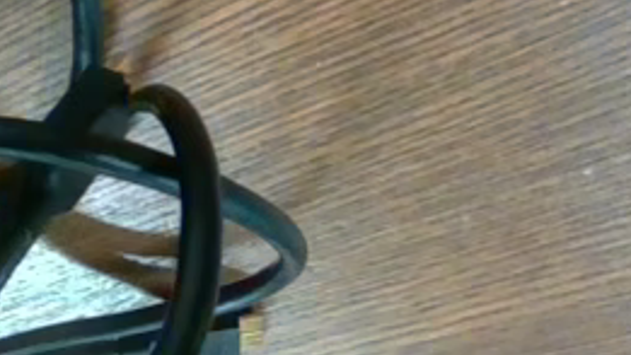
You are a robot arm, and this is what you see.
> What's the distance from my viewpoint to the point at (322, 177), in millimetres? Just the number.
170
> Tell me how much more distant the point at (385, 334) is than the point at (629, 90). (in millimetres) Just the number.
39
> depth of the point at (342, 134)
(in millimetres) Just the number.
163
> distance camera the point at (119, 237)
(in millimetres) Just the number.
182
